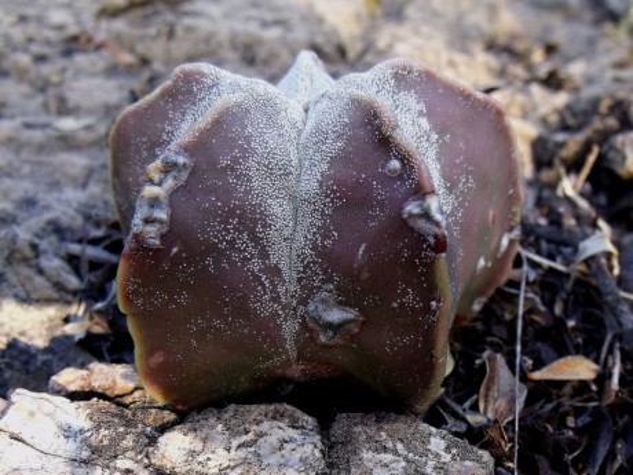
[request] I'd like to know the width of the cactus. In cm, please. Leave out the unit.
[reply] 6.7
[request] Report the point-to-point distance between the limestone rock seen at (95, 380) and the cactus seen at (308, 226). In cm, please. Leave out the unit.
[reply] 4.9
[request] depth check: the cactus vs the brown fallen leaf seen at (567, 369), which is farther
[reply] brown fallen leaf
[request] How far is the limestone rock seen at (95, 380) from where the picture was taken in cm? Leave out the unit.
[reply] 18.8
